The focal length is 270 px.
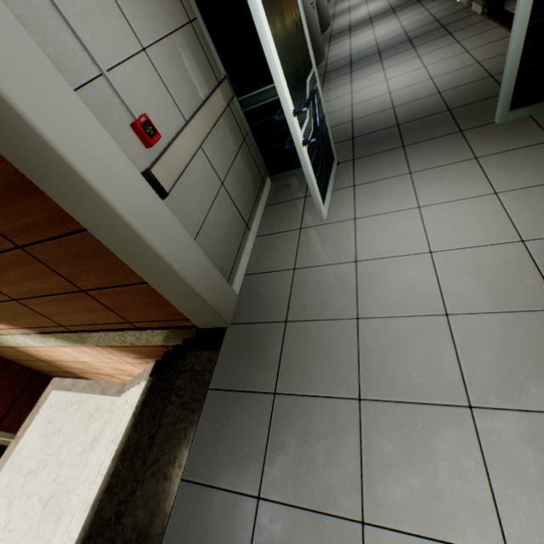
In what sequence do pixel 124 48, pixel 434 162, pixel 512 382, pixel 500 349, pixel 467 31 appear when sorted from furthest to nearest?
pixel 467 31 → pixel 434 162 → pixel 124 48 → pixel 500 349 → pixel 512 382

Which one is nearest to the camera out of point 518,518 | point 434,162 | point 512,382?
point 518,518

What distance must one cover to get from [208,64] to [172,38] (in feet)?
1.50

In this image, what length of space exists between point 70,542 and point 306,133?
4046mm

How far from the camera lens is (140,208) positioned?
1477 mm

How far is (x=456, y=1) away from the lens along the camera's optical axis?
514cm

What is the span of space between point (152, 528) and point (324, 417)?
1.09m

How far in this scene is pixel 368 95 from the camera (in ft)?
12.9

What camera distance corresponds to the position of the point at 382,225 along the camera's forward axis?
2.22 metres

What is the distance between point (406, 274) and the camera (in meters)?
1.85

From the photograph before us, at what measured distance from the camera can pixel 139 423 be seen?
2.51 meters

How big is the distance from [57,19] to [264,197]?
2.12 metres

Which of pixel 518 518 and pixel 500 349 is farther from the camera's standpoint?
pixel 500 349

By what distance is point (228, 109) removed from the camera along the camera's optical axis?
2.59 metres

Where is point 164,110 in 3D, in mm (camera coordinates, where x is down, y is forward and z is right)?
(-1056, 1783, -705)

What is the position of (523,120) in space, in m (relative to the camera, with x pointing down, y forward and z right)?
(-1.33, 2.38, 2.20)

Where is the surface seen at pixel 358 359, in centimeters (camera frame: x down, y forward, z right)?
(52, 161, 51)

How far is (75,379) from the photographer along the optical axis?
16.6ft

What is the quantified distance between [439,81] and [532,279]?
3142 millimetres

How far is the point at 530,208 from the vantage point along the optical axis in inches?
71.4

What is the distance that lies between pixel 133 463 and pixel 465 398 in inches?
91.1

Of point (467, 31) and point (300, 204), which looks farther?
point (467, 31)

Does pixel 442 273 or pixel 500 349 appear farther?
pixel 442 273
